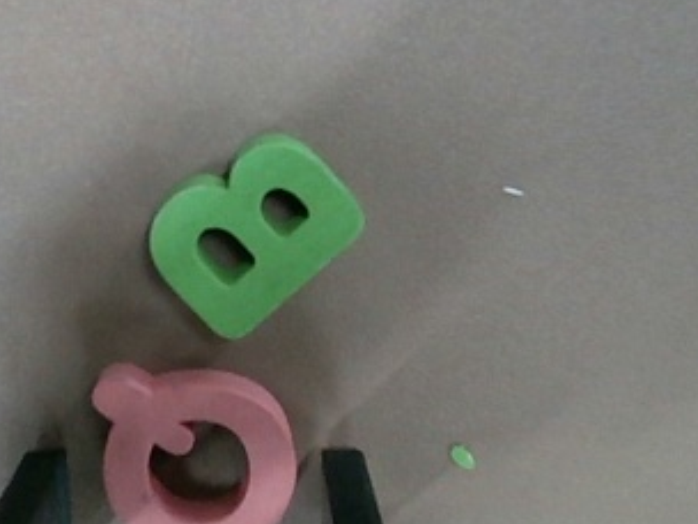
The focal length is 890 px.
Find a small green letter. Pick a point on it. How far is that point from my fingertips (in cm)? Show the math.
Where the fingertips would meet: at (192, 493), depth: about 16.4 cm
Small green letter: at (242, 240), depth: about 14.0 cm
Forward = object depth - fingertip depth = 14.0 - 16.4 = -2.4 cm
Right of the fingertips: about 0.9 cm
Down from the fingertips: about -4.9 cm
Total distance = sqrt(forward^2 + right^2 + down^2) = sqrt((-2.4)^2 + 0.9^2 + (-4.9)^2) = 5.5 cm
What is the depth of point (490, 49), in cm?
14.3
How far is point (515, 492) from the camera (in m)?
0.158
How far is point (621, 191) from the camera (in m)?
0.148
